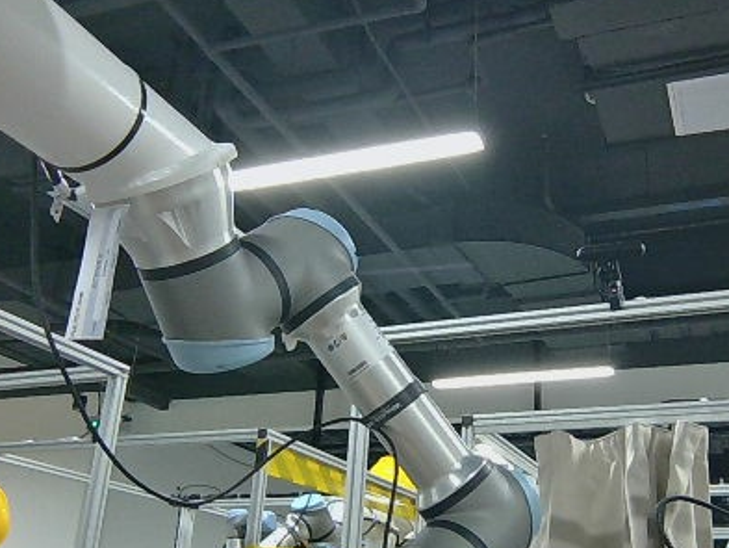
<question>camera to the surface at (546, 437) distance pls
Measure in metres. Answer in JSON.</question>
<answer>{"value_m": 2.169}</answer>
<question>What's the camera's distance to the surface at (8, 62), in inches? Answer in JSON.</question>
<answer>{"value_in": 29.9}</answer>
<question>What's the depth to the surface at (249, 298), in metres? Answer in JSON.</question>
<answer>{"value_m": 0.985}</answer>
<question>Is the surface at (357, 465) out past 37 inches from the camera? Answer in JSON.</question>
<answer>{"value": true}</answer>
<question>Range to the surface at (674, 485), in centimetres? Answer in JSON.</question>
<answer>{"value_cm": 192.2}</answer>
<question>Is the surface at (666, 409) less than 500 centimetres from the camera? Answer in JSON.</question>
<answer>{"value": true}</answer>
